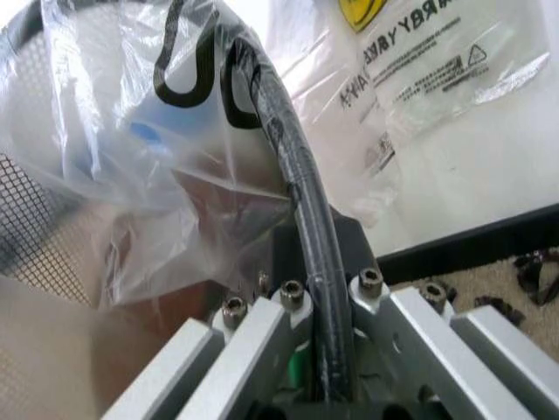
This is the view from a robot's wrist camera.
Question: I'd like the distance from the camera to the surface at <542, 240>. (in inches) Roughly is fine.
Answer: 15 inches

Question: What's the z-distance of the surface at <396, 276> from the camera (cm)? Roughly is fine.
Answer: 51 centimeters

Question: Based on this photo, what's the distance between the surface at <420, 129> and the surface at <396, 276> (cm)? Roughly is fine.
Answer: 21 centimeters

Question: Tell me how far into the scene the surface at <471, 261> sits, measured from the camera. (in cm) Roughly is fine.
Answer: 44 centimeters

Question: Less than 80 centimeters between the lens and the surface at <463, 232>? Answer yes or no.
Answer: yes

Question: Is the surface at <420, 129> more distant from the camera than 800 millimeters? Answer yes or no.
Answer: no

